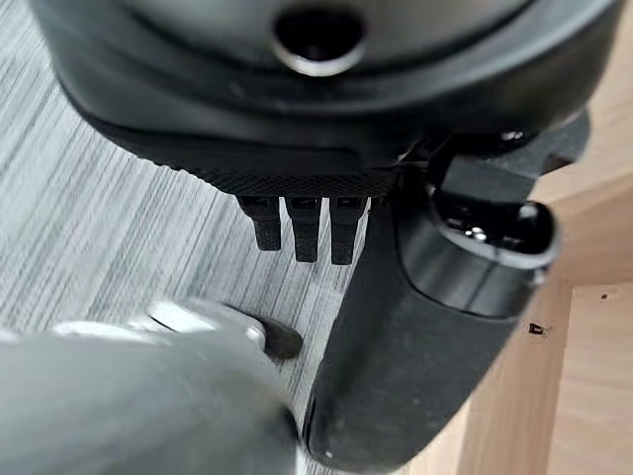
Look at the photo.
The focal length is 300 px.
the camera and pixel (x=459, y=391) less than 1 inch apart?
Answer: Nope.
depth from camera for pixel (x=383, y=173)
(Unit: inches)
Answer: Approximately 2.7 inches.
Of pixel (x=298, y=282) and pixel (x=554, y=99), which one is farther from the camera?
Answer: Pixel (x=298, y=282).
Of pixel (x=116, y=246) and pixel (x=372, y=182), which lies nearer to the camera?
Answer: Pixel (x=372, y=182).
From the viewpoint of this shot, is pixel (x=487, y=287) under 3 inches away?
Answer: Yep.
